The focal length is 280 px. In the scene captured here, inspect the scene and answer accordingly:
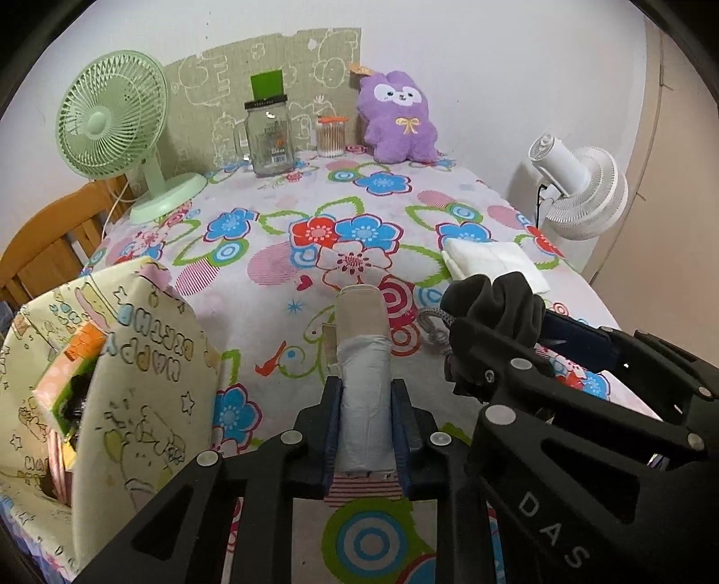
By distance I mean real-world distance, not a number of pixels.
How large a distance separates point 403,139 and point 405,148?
0.016m

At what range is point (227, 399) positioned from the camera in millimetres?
164

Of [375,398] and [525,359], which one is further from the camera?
[375,398]

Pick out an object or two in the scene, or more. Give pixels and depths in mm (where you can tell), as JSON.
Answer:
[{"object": "glass jar", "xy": [269, 139]}, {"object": "rolled grey-and-beige cloth", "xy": [361, 359], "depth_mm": 119}, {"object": "green desk fan", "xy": [112, 121]}, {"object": "wooden chair", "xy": [49, 237]}, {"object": "cotton-swab jar", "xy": [330, 136], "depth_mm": 435}]

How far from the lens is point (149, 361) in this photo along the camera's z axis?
96 millimetres

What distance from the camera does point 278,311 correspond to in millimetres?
213

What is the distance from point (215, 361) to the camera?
0.555 ft

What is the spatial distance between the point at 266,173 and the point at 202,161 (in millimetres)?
217

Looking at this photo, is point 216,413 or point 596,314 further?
point 596,314

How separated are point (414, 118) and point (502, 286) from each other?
43.3 centimetres

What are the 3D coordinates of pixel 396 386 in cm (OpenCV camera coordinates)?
(1.4, 3.0, 11.1)

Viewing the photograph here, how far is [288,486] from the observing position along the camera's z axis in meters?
0.063

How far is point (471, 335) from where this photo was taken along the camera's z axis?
105mm

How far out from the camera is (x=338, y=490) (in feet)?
0.421

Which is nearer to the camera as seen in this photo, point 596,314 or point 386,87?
point 596,314

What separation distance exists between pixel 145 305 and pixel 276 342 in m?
0.106

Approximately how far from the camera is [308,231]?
287 mm

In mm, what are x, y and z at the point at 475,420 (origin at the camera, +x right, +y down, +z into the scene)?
(70, 66, 154)
